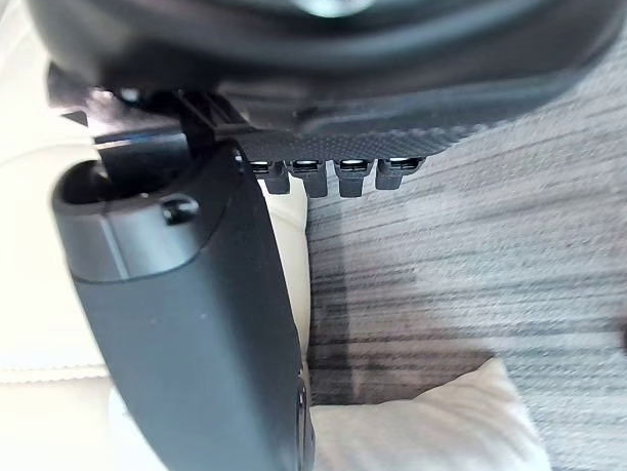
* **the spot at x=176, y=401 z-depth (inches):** 2.5
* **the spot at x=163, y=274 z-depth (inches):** 2.0
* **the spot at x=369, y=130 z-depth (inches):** 2.6
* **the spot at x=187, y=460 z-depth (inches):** 2.9
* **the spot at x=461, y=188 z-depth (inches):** 20.2
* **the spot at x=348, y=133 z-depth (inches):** 2.6
